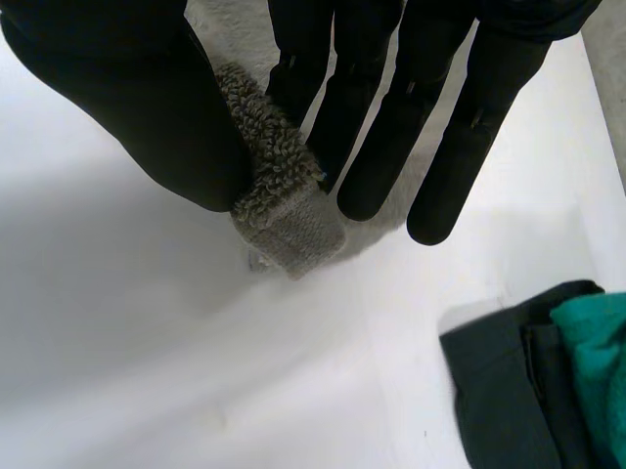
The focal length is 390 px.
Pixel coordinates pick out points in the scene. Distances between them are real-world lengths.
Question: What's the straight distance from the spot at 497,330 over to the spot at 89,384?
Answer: roughly 28.2 cm

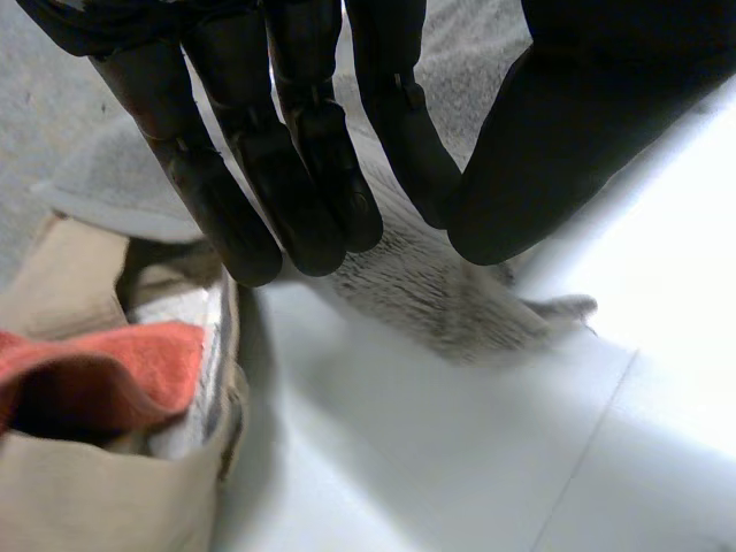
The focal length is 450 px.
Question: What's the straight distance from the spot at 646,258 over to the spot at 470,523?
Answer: roughly 9.7 cm

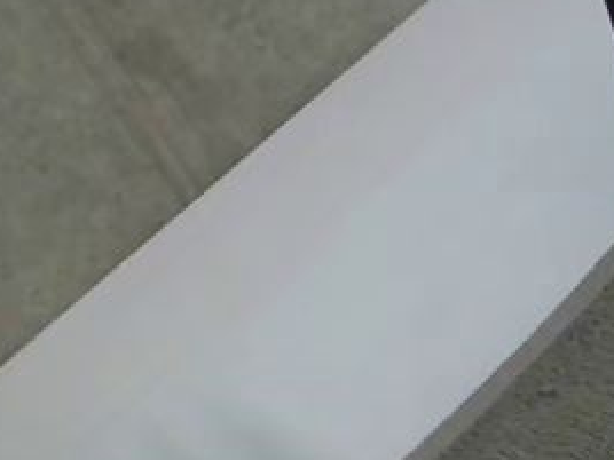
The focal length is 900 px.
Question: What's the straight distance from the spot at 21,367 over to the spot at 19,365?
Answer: roughly 0.6 cm

